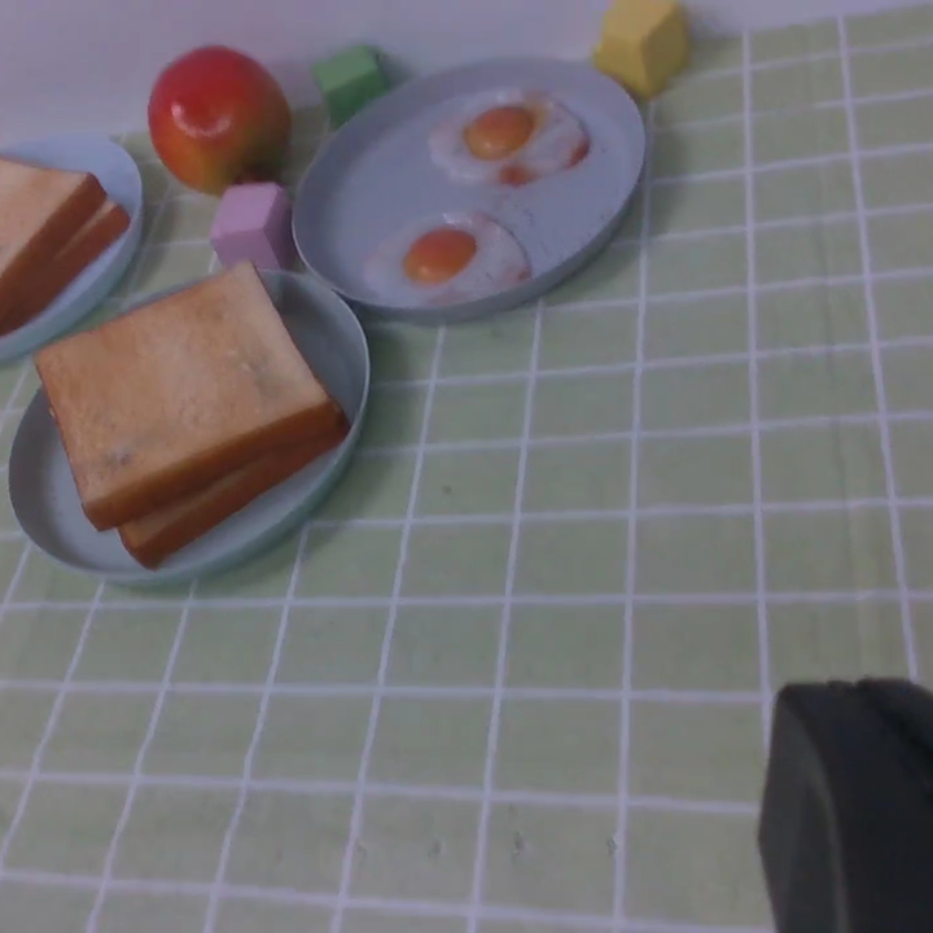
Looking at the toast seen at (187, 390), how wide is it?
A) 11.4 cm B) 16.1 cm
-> A
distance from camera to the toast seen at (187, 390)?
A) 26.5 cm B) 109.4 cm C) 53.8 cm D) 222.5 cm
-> C
